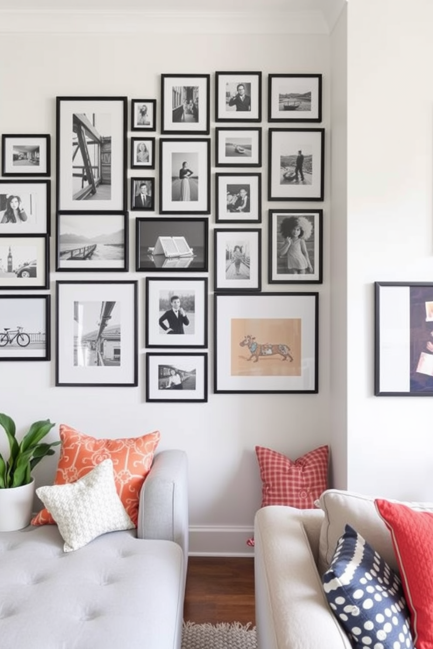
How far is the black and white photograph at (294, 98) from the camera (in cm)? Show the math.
Edges: (267, 98), (322, 98)
Physical size ≈ 29.0 cm
Apparent size = 322 - 267 = 55 px
Focal length ≈ 460 px
Depth = focal length · physical size / apparent size = 460 · 29.0 / 55 = 242.5 cm
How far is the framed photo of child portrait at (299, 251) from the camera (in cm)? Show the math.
Edges: (295, 210), (295, 283)
Physical size ≈ 39.6 cm
Apparent size = 283 - 210 = 73 px
Depth = focal length · physical size / apparent size = 460 · 39.6 / 73 = 249.5 cm
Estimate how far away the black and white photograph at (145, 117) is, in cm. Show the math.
Edges: (143, 99), (143, 131)
Physical size ≈ 17.2 cm
Apparent size = 131 - 99 = 32 px
Depth = focal length · physical size / apparent size = 460 · 17.2 / 32 = 247.2 cm
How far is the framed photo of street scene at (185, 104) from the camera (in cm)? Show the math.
Edges: (185, 74), (185, 134)
Physical size ≈ 32.5 cm
Apparent size = 134 - 74 = 60 px
Depth = focal length · physical size / apparent size = 460 · 32.5 / 60 = 249.2 cm
